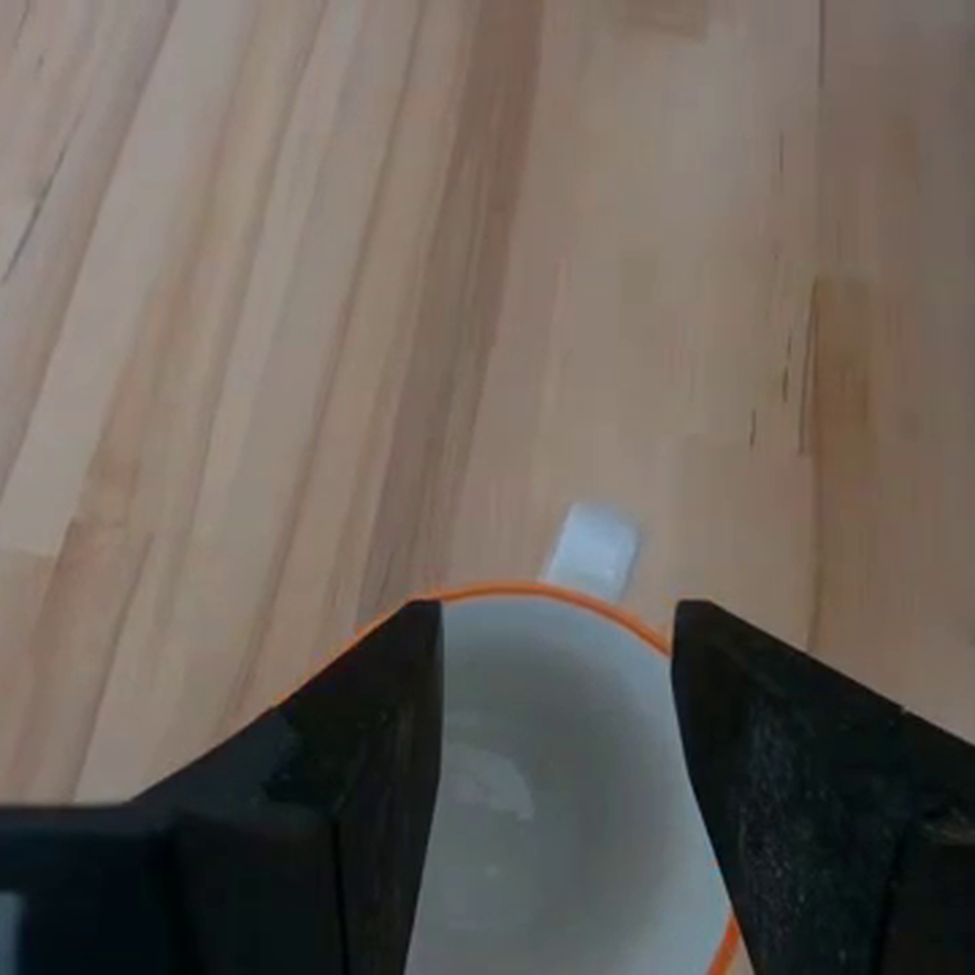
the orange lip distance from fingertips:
2 inches
